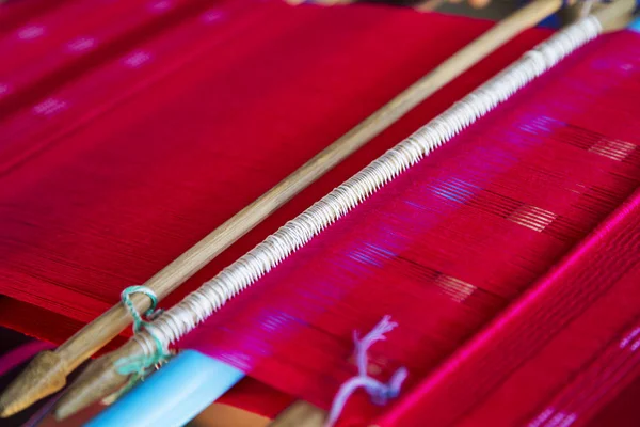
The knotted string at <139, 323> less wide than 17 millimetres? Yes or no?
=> No
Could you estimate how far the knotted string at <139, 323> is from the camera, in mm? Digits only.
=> 764
